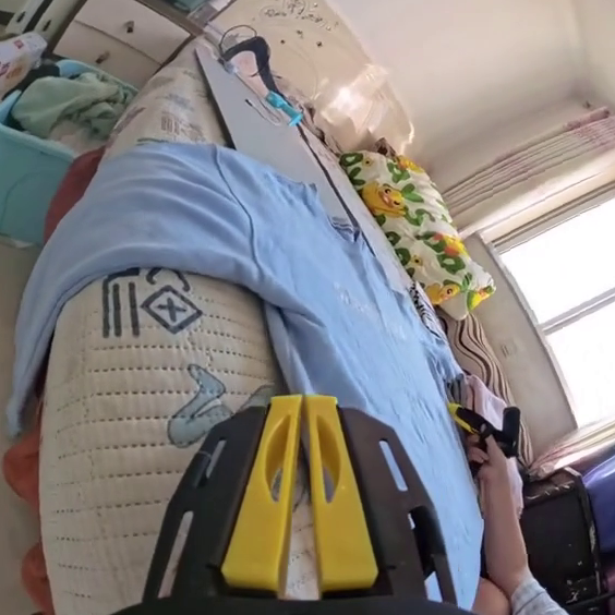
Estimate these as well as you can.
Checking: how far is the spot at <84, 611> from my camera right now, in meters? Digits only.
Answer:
0.067
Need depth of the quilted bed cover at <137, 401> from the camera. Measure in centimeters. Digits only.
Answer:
13.7
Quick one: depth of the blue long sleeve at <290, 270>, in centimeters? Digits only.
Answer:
31.0
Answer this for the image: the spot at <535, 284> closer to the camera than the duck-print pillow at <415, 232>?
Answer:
No
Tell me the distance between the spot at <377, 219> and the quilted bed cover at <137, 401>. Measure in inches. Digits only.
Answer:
63.9
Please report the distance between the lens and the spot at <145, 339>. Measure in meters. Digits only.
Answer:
0.162
